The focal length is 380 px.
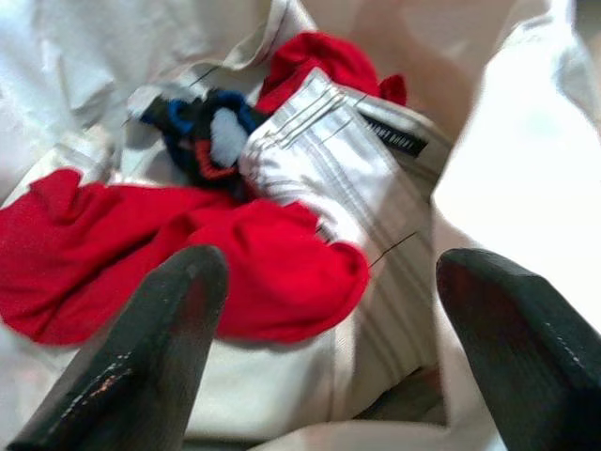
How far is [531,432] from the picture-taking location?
6.7cm

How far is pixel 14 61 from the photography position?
24.1 cm

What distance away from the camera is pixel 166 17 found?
0.284 metres

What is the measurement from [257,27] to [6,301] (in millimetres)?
225

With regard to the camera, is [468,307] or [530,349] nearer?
[530,349]

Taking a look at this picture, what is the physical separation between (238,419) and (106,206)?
0.121 metres

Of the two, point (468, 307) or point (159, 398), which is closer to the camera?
point (159, 398)

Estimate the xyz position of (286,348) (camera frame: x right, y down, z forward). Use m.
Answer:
(-0.008, 0.052, 0.165)

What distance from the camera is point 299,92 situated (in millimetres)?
212

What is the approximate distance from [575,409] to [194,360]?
0.067 metres

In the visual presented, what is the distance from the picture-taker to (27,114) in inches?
9.44

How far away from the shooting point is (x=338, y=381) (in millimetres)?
169

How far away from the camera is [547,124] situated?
5.85 inches

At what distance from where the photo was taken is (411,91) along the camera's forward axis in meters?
0.267

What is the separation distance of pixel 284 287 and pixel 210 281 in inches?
2.33

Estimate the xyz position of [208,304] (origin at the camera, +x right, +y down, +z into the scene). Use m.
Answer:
(-0.022, 0.017, 0.087)

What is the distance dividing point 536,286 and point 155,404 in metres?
0.071

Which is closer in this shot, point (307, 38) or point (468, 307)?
point (468, 307)

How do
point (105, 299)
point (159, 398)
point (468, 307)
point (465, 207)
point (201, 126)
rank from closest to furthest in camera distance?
point (159, 398) < point (468, 307) < point (465, 207) < point (105, 299) < point (201, 126)

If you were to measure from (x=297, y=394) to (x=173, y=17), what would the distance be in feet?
0.912

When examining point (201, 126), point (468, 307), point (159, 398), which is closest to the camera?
point (159, 398)

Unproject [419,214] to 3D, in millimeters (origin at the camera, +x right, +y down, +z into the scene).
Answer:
(64, -8, 212)

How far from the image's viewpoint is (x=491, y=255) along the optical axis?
92 mm
